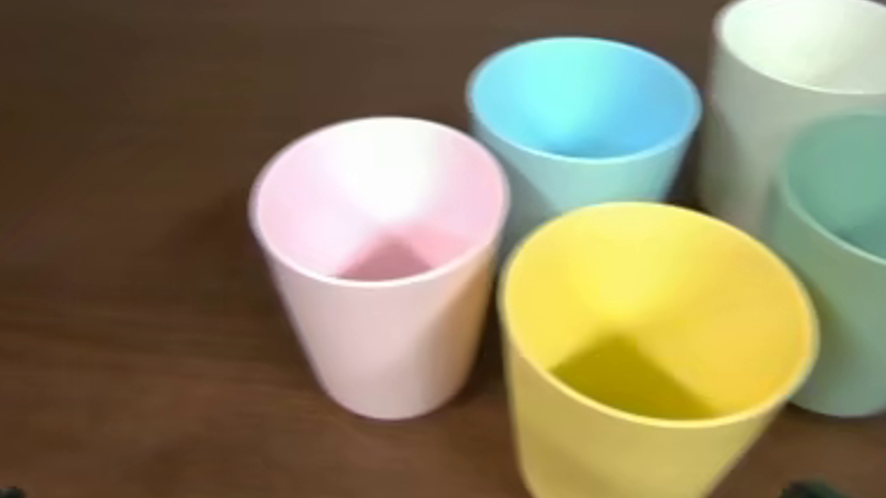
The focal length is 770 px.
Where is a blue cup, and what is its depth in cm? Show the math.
Location: (581, 102)
Edges: (493, 152), (698, 101)
Span in the image = √((698 − 493)² + (152 − 101)²) = 211 px
Actual span ≈ 7.4 cm
Depth = focal length × actual span ÷ span in the image = 770 × 7.4 ÷ 211 = 27.0 cm
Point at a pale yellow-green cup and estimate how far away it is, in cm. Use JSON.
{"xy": [659, 325], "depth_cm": 24.0}
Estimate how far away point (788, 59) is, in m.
0.317
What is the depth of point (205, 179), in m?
0.374
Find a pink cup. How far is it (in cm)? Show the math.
Location: (377, 203)
Edges: (339, 401), (396, 118)
Span in the image = √((396 − 339)² + (401 − 118)²) = 289 px
Actual span ≈ 9.8 cm
Depth = focal length × actual span ÷ span in the image = 770 × 9.8 ÷ 289 = 26.1 cm
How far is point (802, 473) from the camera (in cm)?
24.8
